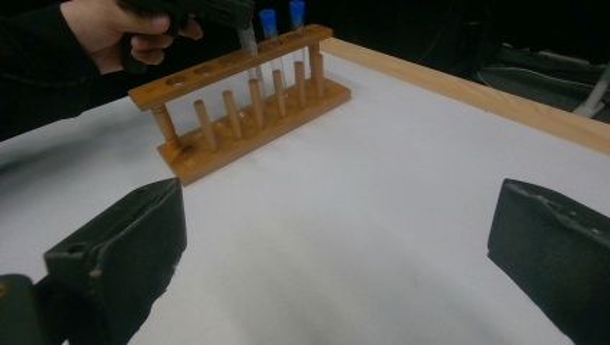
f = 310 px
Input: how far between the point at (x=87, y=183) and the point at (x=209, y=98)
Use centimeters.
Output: 19.2 cm
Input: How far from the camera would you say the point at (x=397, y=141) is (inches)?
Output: 13.5 in
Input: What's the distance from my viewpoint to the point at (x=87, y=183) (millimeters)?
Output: 336 mm
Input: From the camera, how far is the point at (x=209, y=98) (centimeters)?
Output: 45.0 cm
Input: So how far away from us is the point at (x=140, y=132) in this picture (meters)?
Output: 0.401 m
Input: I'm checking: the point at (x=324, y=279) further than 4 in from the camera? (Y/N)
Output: Y
